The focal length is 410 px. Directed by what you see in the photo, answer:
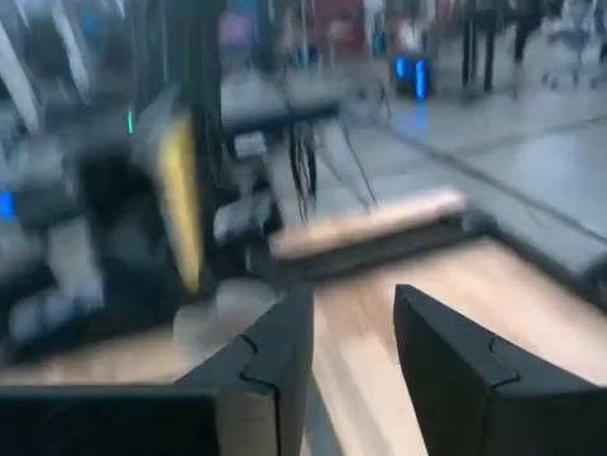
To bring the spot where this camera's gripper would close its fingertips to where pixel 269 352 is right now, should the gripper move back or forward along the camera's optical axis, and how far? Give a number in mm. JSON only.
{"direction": "back", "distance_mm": 42}

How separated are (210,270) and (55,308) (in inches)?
3.36

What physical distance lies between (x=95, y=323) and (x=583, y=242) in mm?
2503

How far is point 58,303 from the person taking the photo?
0.227 meters

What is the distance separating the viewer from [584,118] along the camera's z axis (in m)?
3.833

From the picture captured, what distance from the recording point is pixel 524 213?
249.5 cm

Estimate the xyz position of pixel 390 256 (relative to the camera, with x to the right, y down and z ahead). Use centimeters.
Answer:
(12.0, 3.9, 56.1)

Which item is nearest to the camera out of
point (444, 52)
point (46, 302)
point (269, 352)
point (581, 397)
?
point (581, 397)

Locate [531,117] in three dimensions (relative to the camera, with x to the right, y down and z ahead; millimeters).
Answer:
(2336, -1132, 4081)

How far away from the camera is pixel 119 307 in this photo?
0.753ft

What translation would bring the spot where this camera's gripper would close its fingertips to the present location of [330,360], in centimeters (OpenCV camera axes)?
(1.5, 11.9, 31.6)

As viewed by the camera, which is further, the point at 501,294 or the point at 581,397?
the point at 501,294

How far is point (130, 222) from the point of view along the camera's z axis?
239mm

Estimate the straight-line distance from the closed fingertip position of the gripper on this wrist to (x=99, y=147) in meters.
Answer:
0.191

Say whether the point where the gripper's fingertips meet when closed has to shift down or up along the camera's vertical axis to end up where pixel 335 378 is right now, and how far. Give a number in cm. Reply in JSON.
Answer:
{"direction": "down", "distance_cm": 12.9}

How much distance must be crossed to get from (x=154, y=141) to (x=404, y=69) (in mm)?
5535

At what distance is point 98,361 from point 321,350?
0.860ft

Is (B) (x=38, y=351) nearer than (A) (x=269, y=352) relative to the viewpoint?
No

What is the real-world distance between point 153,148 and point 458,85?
231.69 inches

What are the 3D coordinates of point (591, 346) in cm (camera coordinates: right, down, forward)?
(28.1, 11.6, 38.6)

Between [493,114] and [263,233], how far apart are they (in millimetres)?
4744

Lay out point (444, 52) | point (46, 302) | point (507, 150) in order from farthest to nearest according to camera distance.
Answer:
point (444, 52) > point (507, 150) > point (46, 302)

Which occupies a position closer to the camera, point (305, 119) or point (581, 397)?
point (581, 397)

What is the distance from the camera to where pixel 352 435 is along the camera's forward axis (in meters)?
0.346

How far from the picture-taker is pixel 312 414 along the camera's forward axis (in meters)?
0.370

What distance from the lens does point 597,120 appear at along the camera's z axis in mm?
3741

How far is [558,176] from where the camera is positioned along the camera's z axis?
9.354 ft
